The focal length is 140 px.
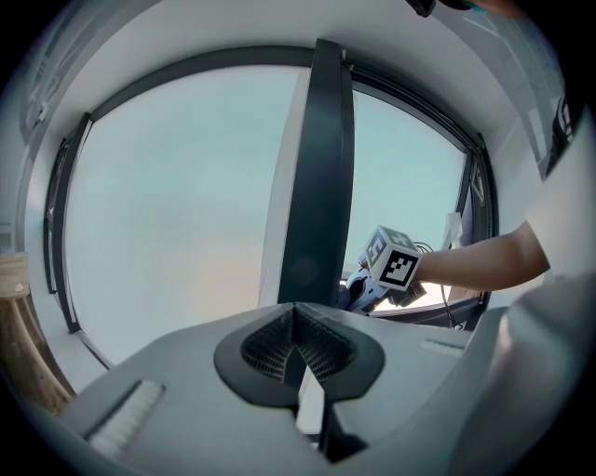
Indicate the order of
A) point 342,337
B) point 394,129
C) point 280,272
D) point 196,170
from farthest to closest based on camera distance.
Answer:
point 394,129 > point 196,170 > point 280,272 > point 342,337

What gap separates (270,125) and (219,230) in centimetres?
35.0

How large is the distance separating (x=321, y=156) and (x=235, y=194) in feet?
0.88

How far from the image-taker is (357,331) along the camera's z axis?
6.5 centimetres

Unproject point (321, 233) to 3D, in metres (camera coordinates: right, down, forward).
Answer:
(0.039, -0.005, 0.224)

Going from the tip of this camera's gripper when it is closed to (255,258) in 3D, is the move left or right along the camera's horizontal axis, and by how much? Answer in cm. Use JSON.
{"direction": "left", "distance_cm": 13.0}

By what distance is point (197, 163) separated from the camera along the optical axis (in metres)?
0.35

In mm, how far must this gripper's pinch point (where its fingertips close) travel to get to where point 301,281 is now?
112

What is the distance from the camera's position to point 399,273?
7.21 inches

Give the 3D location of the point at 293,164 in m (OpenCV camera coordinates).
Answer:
(-0.007, -0.126, 0.226)

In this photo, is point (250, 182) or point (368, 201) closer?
point (250, 182)

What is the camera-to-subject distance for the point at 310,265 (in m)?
0.22

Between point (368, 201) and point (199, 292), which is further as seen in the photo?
point (368, 201)

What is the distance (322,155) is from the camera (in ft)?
0.73

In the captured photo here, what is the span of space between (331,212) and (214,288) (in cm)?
41.8

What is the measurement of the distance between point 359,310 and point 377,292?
0.172 feet

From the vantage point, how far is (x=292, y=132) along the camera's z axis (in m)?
0.26

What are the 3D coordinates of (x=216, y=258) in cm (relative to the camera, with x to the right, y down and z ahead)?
(-24.5, 6.6, 38.6)

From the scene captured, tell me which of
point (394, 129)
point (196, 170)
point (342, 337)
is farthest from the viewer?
point (394, 129)

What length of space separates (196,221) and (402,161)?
0.80m

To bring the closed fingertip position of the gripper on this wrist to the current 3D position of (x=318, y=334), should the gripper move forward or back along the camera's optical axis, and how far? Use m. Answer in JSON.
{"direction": "back", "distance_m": 0.032}

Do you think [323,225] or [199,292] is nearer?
[323,225]

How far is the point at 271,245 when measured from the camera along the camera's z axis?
0.898 ft

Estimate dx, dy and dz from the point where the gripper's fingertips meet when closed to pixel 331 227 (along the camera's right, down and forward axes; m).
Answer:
(0.047, -0.070, 0.117)

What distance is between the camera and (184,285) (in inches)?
15.32

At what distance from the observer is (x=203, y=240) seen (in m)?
0.38

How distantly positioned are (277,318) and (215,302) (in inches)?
17.26
